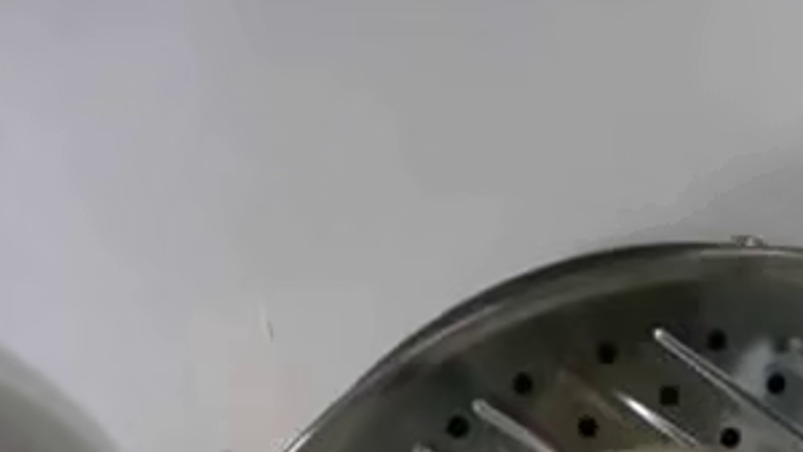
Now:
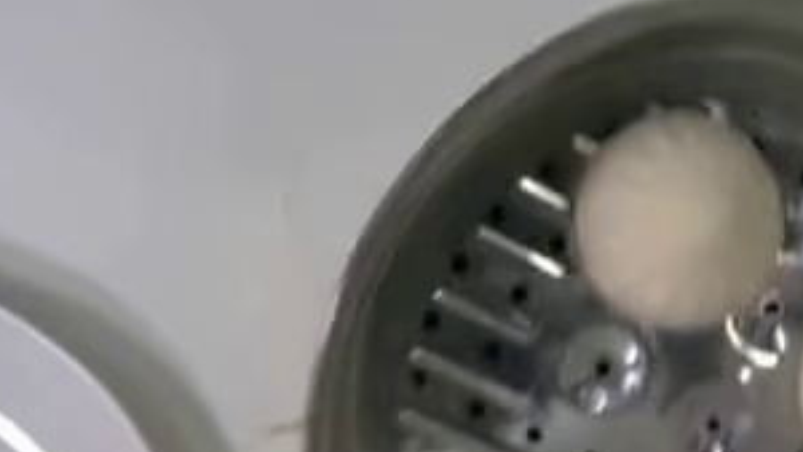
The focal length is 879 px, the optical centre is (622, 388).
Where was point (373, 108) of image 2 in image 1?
[381, 235]
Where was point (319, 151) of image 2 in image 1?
[317, 274]
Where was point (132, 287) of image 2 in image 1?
[96, 394]
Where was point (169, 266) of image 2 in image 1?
[139, 377]
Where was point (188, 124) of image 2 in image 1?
[181, 230]
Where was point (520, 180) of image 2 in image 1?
[489, 393]
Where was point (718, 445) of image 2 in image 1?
out of view
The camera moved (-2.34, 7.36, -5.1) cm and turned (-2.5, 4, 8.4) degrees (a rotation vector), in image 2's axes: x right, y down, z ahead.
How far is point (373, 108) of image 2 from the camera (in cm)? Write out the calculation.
Same point in image 1: (381, 235)
Lens distortion: small
Corrected for the turn = (381, 235) rotated by (2.5, -4, -8.4) degrees = (288, 234)
Disparity in y = 234 - 108 = 126 px
Pixels from centre = 234 - 388 = -154 px
Depth = (focal length × move down - pixels from centre × move ahead) / disparity = (879 × 7.36 - (-154) × (-5.1)) / 126 = (6469.44 - 785.4) / 126 = 5684.04 / 126 = 45.1 cm
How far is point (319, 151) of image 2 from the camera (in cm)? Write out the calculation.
Same point in image 1: (317, 274)
Lens distortion: small
Corrected for the turn = (317, 274) rotated by (2.5, -4, -8.4) degrees = (228, 283)
Disparity in y = 283 - 151 = 132 px
Pixels from centre = 283 - 388 = -105 px
Depth = (focal length × move down - pixels from centre × move ahead) / disparity = (879 × 7.36 - (-105) × (-5.1)) / 132 = (6469.44 - 535.5) / 132 = 5933.94 / 132 = 45.0 cm
